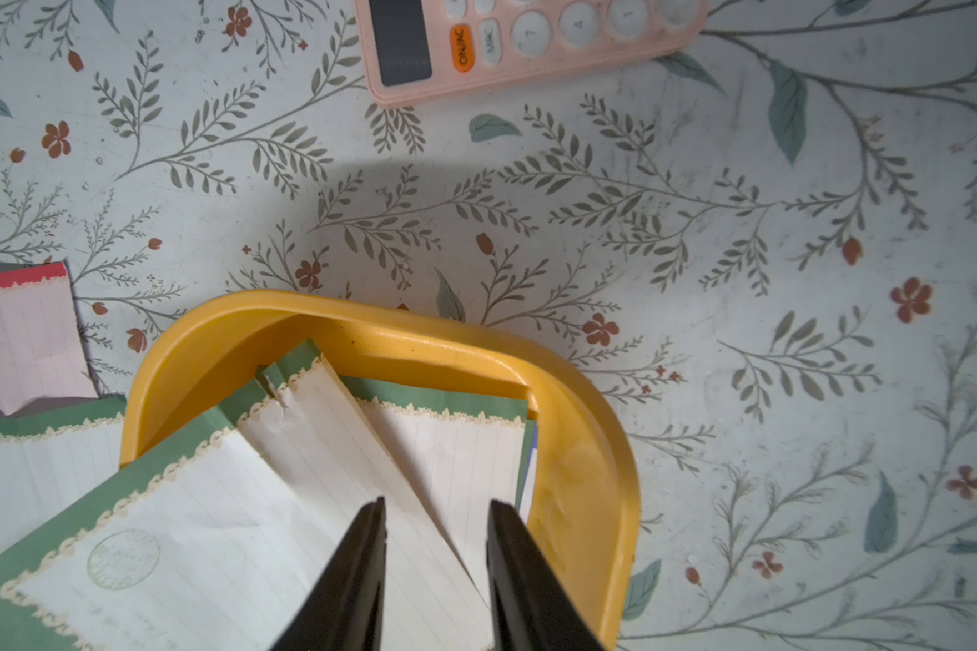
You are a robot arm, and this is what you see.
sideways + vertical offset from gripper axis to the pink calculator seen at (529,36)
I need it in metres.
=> Right: 0.034 m, then up: 0.113 m.
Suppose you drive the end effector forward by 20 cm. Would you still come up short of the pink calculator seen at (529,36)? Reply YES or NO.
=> NO.
